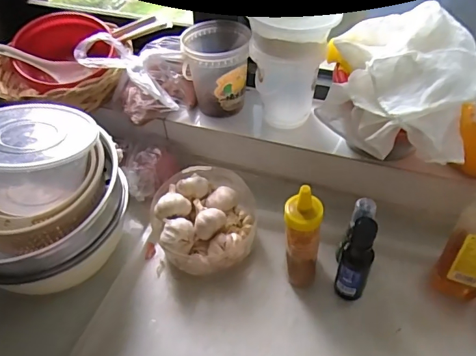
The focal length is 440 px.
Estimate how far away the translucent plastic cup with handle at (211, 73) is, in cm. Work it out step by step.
Opposite edges: (216, 19), (216, 117)
True span: about 17.3 cm
Span in the image = 117 - 19 = 98 px
Depth = focal length * true span / span in the image = 440 * 17.3 / 98 = 77.7 cm
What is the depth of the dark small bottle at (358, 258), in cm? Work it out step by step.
Opposite edges: (368, 217), (342, 298)
True span: about 11.8 cm
Span in the image = sqrt((368 - 342)^2 + (298 - 217)^2) = 85 px
Depth = focal length * true span / span in the image = 440 * 11.8 / 85 = 61.1 cm
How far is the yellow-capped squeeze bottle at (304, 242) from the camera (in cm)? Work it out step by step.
Opposite edges: (304, 184), (303, 287)
True span: about 14.6 cm
Span in the image = sqrt((304 - 303)^2 + (287 - 184)^2) = 103 px
Depth = focal length * true span / span in the image = 440 * 14.6 / 103 = 62.4 cm
